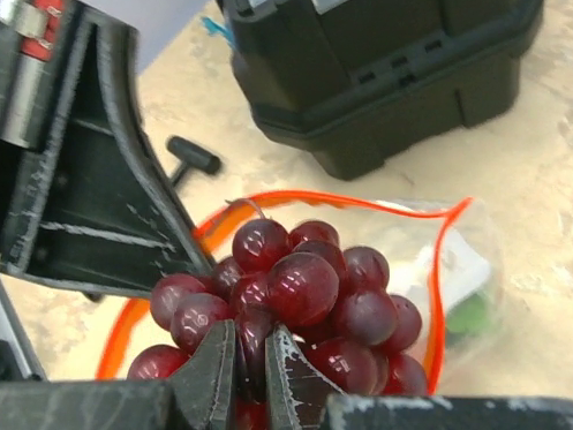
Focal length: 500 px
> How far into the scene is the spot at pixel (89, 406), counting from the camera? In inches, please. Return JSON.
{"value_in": 1.3}
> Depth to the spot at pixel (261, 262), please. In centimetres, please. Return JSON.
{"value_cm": 16.4}
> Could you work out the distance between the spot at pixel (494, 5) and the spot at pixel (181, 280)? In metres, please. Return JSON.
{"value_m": 0.277}
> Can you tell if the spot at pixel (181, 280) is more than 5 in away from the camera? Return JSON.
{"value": true}
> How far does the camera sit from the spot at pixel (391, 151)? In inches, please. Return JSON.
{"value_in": 17.7}
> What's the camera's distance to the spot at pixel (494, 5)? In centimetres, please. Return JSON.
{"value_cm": 32.3}
